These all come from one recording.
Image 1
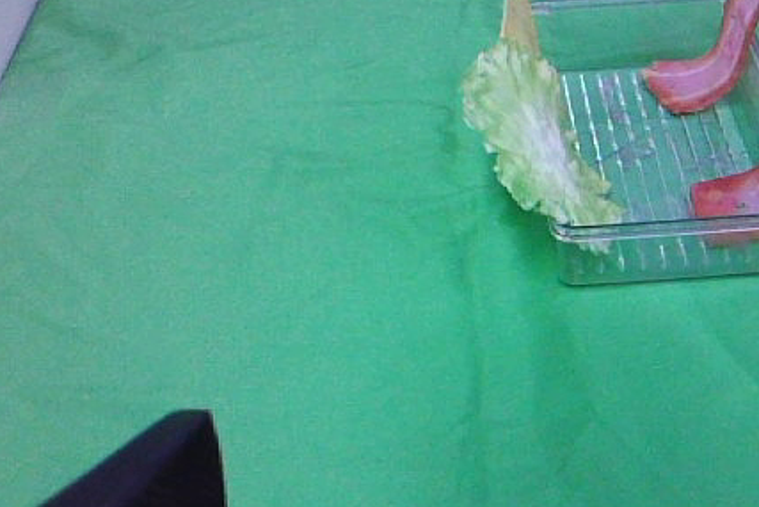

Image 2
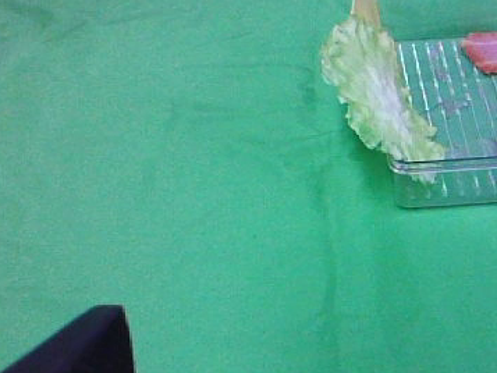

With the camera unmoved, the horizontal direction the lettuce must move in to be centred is left.
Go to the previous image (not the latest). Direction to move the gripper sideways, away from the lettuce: left.
